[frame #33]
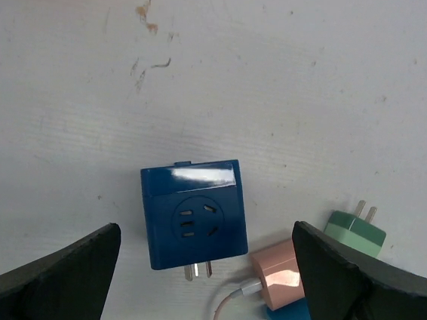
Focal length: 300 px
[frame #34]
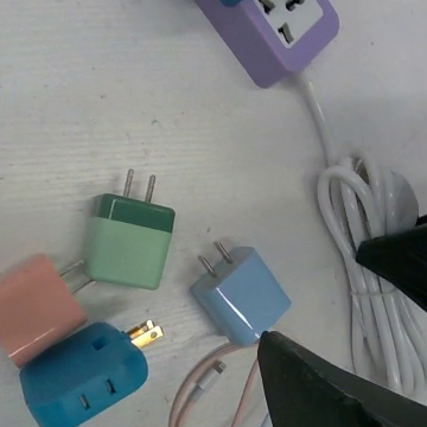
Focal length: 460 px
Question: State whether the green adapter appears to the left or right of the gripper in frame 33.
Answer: Right.

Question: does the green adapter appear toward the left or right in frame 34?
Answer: Left.

